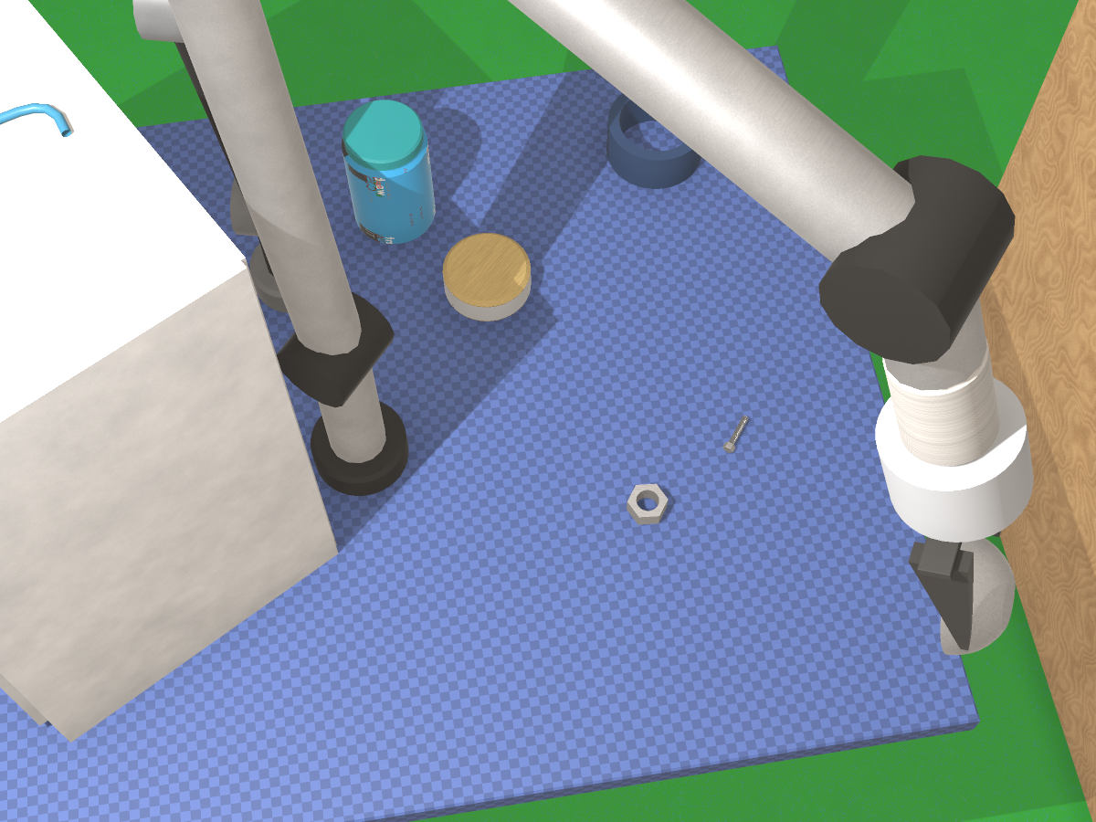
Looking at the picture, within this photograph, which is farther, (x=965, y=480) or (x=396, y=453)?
(x=396, y=453)

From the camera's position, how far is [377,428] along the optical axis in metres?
1.35

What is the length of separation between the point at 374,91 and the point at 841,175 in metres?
1.94

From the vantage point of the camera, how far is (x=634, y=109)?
5.167 feet

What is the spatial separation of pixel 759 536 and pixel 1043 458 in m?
0.74

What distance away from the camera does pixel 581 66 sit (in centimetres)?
256.3

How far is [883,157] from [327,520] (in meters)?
1.46

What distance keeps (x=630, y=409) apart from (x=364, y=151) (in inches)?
13.58

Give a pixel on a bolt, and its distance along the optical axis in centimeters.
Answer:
(735, 435), 142.2 centimeters

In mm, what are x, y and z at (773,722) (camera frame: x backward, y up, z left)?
(-1302, -265, -191)

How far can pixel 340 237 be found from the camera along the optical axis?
60.43 inches

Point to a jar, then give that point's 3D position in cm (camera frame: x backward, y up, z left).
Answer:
[388, 171], at (-142.5, 22.3, 14.8)

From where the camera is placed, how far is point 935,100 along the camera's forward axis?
252.7 centimetres

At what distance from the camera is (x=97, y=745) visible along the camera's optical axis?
1.29m

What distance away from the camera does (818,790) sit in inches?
78.62

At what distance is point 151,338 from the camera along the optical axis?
0.95 m

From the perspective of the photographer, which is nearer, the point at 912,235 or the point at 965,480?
the point at 912,235

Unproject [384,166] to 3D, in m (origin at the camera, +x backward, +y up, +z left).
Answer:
(-1.417, 0.226, 0.151)

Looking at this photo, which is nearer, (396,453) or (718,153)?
(718,153)
